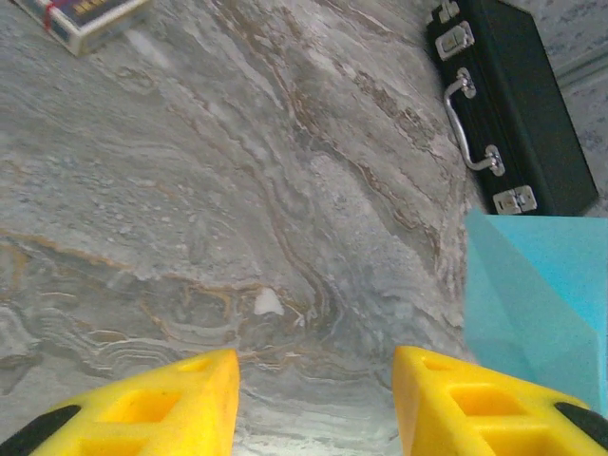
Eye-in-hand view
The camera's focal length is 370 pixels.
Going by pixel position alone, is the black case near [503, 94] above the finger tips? yes
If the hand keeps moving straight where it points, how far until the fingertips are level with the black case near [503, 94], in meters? 0.361 meters
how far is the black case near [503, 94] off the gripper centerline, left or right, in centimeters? 20.8 centimeters right
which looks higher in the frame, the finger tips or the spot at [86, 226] the spot at [86, 226]
